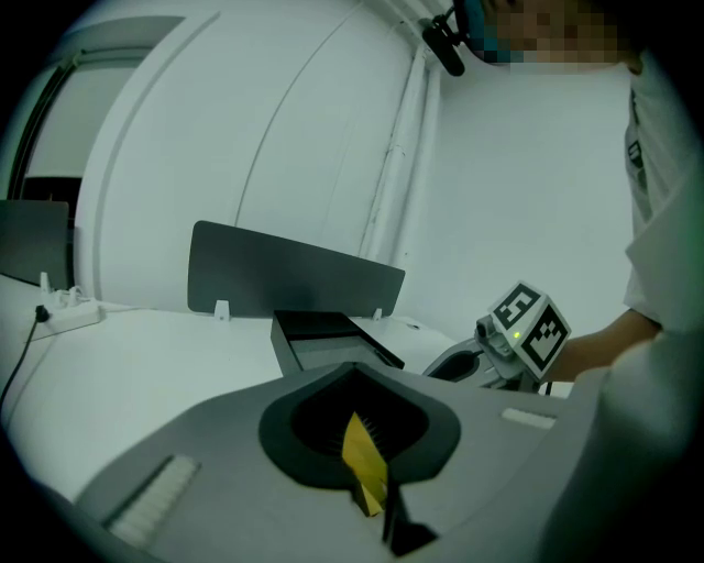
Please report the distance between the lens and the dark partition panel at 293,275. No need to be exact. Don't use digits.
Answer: four hundred seventy-nine millimetres
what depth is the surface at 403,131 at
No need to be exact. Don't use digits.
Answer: six hundred twenty millimetres
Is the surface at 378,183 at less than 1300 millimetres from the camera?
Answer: yes
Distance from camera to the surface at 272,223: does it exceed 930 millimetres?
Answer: no
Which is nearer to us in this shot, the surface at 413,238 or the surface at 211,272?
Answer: the surface at 211,272
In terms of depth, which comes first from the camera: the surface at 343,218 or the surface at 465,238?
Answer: the surface at 343,218
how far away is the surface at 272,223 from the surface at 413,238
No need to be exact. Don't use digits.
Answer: six hundred fifty-four millimetres
